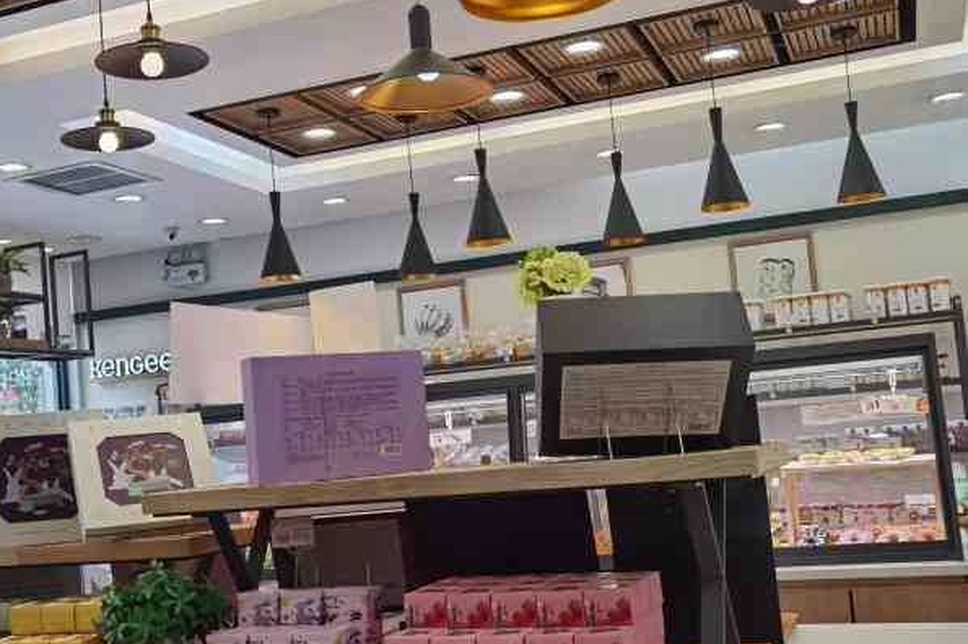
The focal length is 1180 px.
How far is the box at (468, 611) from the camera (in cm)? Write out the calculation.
Endpoints: (448, 608), (492, 608)
Real span ≈ 10.8 cm
Span in the image = 492 - 448 = 44 px
Depth = focal length · real span / span in the image = 1180 · 10.8 / 44 = 289.6 cm
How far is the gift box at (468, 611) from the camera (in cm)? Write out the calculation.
Endpoints: (449, 608), (492, 608)
Real span ≈ 10.6 cm
Span in the image = 492 - 449 = 43 px
Depth = focal length · real span / span in the image = 1180 · 10.6 / 43 = 290.9 cm
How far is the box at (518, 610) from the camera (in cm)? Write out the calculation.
Endpoints: (492, 607), (538, 607)
Real span ≈ 9.8 cm
Span in the image = 538 - 492 = 46 px
Depth = focal length · real span / span in the image = 1180 · 9.8 / 46 = 251.4 cm
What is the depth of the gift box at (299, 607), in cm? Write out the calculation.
Endpoints: (278, 608), (325, 608)
Real span ≈ 12.3 cm
Span in the image = 325 - 278 = 47 px
Depth = focal length · real span / span in the image = 1180 · 12.3 / 47 = 308.8 cm
